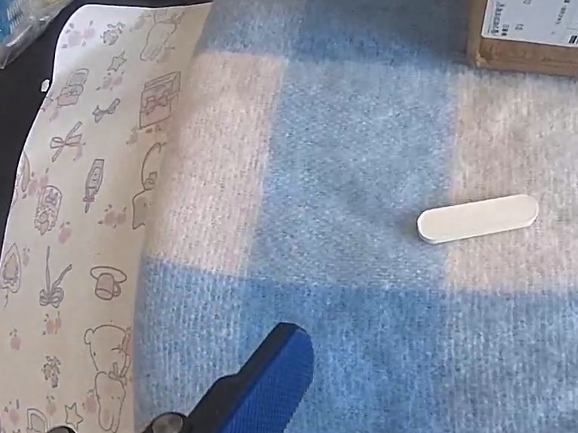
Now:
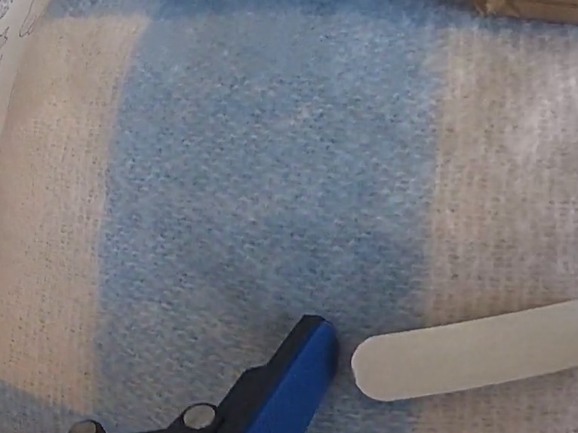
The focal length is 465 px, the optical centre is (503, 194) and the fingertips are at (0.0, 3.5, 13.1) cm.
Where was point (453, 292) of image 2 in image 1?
[464, 193]
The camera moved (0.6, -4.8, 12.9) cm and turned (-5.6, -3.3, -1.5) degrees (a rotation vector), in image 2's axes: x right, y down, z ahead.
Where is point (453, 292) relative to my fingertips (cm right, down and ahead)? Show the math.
In image 1: (464, 193)
Lens distortion: small
Without the rotation = (464, 193) rotated by (5.6, 3.3, 1.5) degrees = (491, 147)
Parallax in y = 147 − 292 = -145 px
Pixels from centre = 147 − 194 = -47 px
Depth = (focal length × move down − pixels from centre × move ahead) ÷ parallax = (465 × (-4.8) − (-47) × 12.9) ÷ (-145) = (-2232 − (-606.3)) ÷ (-145) = -1625.7 ÷ (-145) = 11.2 cm
Right of the camera = (x − centre x) × depth ÷ focal length = (453 − 503) × 11.2 ÷ 465 = -1.2 cm
Down from the camera = (y − centre y) × depth ÷ focal length = (292 − 194) × 11.2 ÷ 465 = 2.4 cm
From the fingertips = (right, down, depth) − fingertips = (-1.2, 2.4, 11.2) − (0.0, 3.5, 13.1) = (-1.2, -1.1, -1.9) cm
Would closing now pinch that exact spot? maybe
